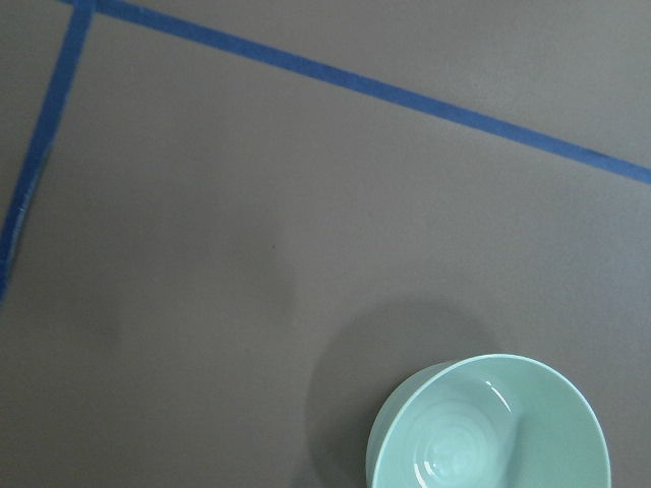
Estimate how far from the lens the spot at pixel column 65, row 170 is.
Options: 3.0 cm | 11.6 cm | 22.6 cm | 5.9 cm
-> 22.6 cm
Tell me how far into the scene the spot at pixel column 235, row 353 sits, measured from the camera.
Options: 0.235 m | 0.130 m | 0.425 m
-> 0.235 m
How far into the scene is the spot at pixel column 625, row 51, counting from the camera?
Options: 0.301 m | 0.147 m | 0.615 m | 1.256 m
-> 0.301 m
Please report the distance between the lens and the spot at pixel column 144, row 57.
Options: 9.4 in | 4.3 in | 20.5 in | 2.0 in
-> 9.4 in
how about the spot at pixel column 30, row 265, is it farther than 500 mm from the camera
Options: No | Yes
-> No
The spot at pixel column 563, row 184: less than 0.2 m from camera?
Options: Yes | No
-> No
